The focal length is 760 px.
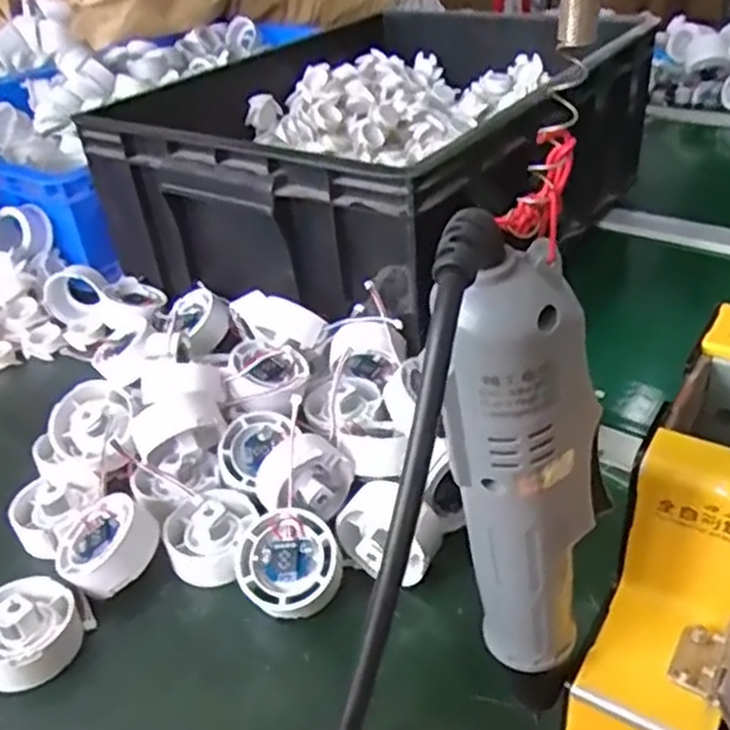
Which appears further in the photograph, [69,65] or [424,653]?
[69,65]

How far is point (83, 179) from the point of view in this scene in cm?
68.2

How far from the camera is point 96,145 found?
2.120 ft

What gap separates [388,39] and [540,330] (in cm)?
76.6

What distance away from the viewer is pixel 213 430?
1.594 ft

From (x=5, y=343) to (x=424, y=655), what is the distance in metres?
0.468

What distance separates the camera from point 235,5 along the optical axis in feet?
3.559

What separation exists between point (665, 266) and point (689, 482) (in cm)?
65.2

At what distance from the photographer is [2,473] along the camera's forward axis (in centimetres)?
54.8

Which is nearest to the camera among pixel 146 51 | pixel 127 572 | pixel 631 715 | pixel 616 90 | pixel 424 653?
pixel 631 715

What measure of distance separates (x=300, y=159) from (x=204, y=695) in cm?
34.9

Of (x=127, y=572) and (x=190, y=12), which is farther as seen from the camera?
(x=190, y=12)

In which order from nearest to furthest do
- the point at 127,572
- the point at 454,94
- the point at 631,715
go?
the point at 631,715
the point at 127,572
the point at 454,94

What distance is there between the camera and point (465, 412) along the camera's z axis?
20.2 centimetres

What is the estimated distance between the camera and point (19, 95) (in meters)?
0.917

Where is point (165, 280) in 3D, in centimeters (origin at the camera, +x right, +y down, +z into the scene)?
(-17.5, -7.4, 66.9)

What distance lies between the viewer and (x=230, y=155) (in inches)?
21.53

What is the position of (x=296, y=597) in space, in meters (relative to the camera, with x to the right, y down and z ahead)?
(-0.036, 0.122, 0.399)

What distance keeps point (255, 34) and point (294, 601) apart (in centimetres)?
91.1

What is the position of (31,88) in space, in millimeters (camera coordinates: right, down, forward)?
(-397, -329, 907)

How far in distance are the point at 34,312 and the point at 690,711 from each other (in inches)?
23.88

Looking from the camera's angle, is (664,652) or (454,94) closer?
(664,652)

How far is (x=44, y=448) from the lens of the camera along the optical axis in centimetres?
51.2
